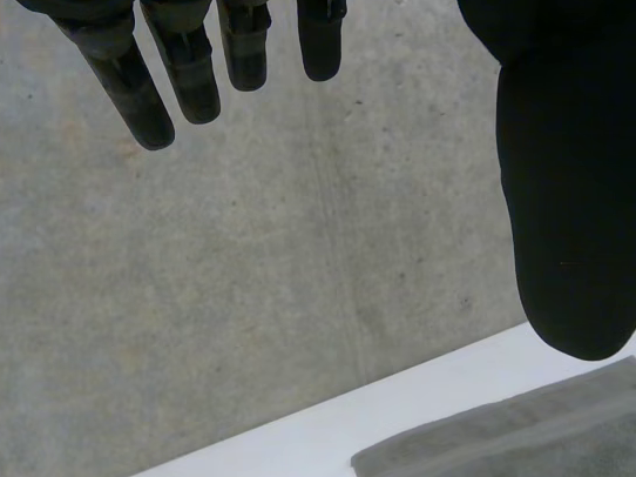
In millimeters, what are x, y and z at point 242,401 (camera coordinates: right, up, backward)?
(-107, -230, -647)

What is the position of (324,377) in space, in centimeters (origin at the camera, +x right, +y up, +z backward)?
(1.0, -21.1, -68.9)

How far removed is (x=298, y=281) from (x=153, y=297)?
0.197 meters

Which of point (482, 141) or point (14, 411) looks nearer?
point (14, 411)

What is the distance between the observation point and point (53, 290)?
0.555 meters

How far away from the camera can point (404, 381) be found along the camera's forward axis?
0.694 meters

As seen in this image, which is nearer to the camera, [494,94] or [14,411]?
[14,411]

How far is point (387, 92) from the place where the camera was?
0.696 m

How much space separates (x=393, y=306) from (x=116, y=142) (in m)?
0.454

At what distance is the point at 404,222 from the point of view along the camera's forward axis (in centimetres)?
72.2

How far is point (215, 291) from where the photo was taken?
62.5cm

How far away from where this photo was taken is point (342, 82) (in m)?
0.670

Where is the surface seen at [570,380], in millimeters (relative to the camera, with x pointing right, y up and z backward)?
(345, -193, -603)

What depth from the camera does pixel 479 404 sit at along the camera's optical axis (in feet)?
1.948

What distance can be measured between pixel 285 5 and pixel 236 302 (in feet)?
1.341

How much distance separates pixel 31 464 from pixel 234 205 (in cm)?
40.2

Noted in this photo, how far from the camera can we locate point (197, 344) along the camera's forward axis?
24.45 inches

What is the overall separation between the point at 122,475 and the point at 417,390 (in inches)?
16.26

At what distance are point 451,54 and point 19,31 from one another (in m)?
0.579

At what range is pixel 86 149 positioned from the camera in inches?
21.99
